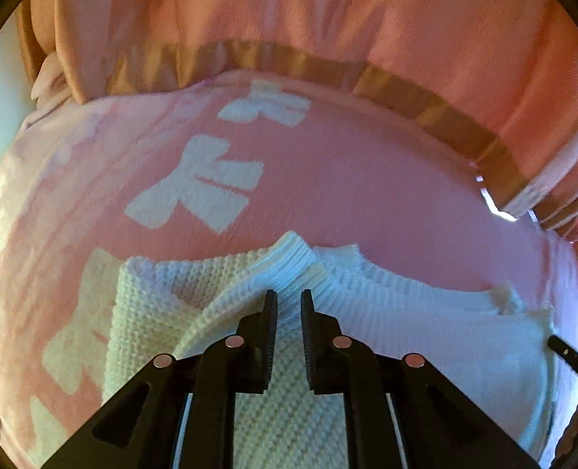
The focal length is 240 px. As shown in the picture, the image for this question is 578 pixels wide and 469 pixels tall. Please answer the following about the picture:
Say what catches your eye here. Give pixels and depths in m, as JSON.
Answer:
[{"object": "orange curtain", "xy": [424, 99], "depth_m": 0.239}, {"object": "white knitted sweater", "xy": [424, 324], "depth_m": 0.146}, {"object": "pink blanket", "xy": [366, 185], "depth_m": 0.226}]

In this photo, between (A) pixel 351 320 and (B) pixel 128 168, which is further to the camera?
(B) pixel 128 168

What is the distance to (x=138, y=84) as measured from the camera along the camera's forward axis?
0.731 ft

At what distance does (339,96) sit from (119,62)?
0.988 feet

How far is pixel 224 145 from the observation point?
0.216 m

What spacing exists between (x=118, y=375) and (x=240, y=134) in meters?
0.233

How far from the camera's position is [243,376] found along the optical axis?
0.220 ft

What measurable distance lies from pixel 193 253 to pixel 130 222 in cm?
6.1

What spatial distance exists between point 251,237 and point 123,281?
94 millimetres

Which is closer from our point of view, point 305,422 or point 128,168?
point 305,422

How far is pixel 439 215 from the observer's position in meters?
0.233

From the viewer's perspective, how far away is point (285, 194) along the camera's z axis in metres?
0.199

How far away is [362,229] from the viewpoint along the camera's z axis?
196mm

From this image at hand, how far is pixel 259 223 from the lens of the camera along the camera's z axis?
0.587 ft

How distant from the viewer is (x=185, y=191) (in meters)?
0.180

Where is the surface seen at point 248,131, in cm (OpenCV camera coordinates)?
(-4.3, -10.8, 23.3)

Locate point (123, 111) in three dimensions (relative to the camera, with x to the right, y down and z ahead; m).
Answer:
(-0.213, -0.159, 0.222)

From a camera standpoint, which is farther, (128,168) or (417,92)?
(417,92)
